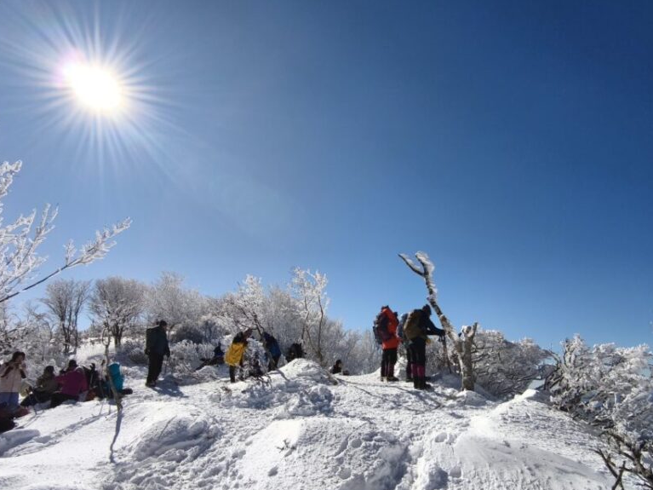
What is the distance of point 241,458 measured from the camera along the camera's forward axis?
4687mm

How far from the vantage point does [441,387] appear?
7.81m

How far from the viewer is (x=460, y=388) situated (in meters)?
7.95

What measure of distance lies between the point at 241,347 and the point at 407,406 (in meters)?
5.20

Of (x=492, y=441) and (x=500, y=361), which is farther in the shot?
(x=500, y=361)

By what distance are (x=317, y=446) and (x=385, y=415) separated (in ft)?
5.53

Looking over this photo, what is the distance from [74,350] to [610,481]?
40.4 m

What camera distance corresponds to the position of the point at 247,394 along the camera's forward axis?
7560mm

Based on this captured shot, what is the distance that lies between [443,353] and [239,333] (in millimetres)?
5464

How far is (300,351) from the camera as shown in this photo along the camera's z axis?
15.3 metres

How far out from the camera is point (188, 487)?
4.18m

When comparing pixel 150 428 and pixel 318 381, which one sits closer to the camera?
pixel 150 428

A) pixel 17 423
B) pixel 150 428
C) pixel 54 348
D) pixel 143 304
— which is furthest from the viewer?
pixel 143 304

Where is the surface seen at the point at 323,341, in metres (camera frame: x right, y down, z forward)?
(-0.19, 7.95, 30.91)

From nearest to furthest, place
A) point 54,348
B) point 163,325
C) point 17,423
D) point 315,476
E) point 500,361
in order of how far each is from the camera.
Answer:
point 315,476 → point 17,423 → point 163,325 → point 500,361 → point 54,348

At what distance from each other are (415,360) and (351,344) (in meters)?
29.9

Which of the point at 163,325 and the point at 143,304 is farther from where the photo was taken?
the point at 143,304

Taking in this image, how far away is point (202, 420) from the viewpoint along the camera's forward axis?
548cm

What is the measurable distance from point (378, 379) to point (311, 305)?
3.86 meters

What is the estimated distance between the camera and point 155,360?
10151mm

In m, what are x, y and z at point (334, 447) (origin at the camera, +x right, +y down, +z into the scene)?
(0.10, 2.34, 4.32)

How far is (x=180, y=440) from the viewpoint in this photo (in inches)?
201

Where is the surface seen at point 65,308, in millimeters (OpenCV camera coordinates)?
(-28529, 7204, 43564)
